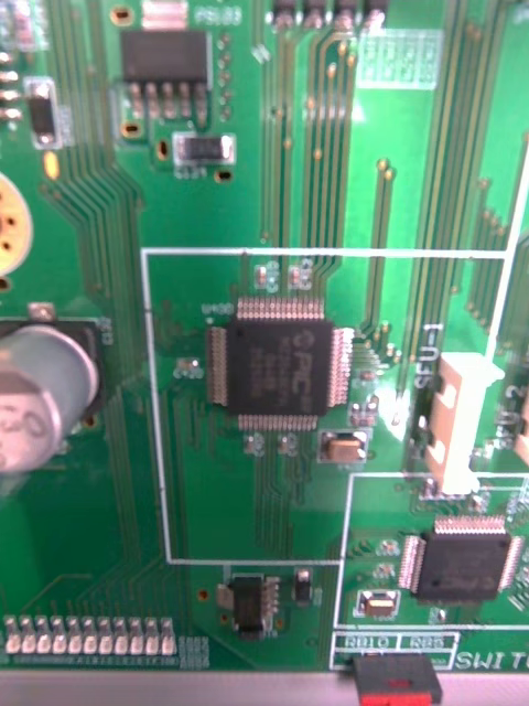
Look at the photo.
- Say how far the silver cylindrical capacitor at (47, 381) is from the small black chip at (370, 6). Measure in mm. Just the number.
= 37
